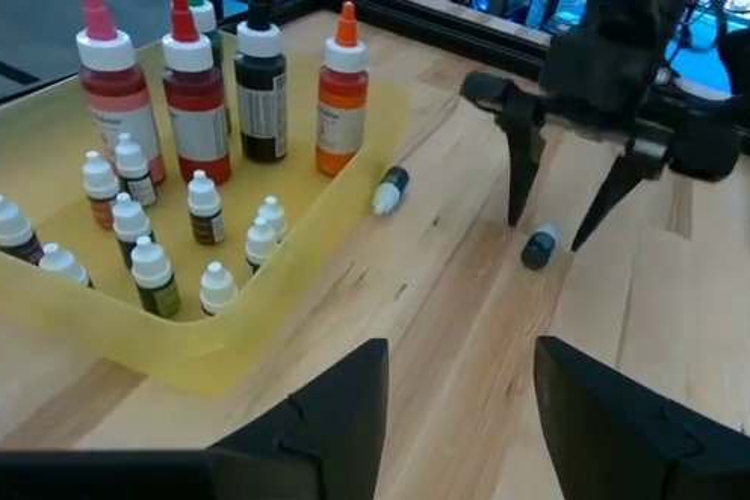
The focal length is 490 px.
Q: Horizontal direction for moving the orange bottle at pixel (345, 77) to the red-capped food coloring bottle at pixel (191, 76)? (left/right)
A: left
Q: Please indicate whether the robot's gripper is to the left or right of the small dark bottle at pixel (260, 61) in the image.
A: right
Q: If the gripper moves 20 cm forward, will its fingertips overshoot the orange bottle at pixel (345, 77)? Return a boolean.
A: false
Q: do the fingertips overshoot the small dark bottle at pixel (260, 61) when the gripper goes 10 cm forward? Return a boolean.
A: false
